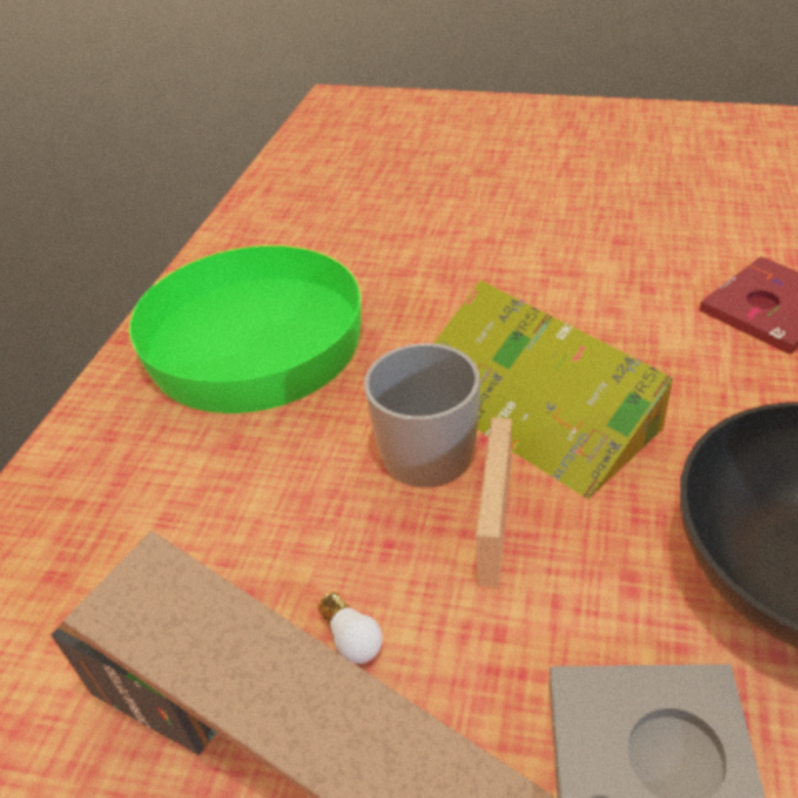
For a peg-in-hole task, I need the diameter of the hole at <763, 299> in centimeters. 2.1 centimeters
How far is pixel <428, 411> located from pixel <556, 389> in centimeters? 7.3 centimeters
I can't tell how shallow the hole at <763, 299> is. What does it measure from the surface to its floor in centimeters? 0.5 centimeters
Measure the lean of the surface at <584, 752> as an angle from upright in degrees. 90°
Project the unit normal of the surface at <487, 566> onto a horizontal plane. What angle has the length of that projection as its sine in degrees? 90°
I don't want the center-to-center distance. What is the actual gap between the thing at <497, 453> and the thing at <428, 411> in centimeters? 0.8 centimeters
